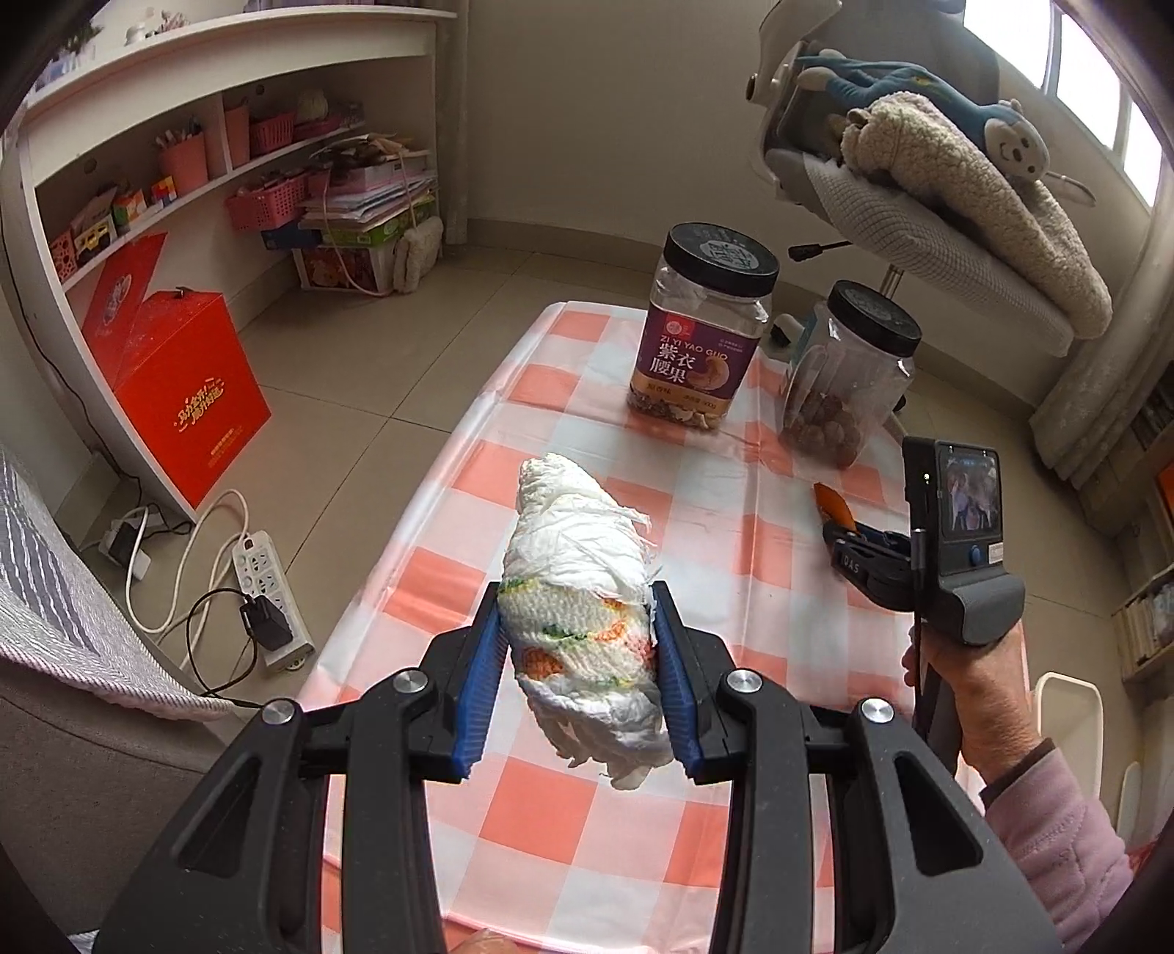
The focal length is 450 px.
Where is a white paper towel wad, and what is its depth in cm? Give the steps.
Location: (577, 581)
Endpoints: (505, 629), (648, 615)
Size in the image = sqrt((648 - 505)^2 + (629 - 615)^2) = 144 px
Actual size ≈ 3.4 cm
Distance from the camera = focal length * actual size / size in the image = 450 * 3.4 / 144 = 10.6 cm
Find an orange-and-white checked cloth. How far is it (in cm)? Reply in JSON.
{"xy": [556, 859], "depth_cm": 19.4}
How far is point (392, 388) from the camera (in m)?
0.81
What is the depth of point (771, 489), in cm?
37.3
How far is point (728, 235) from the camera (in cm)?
31.9
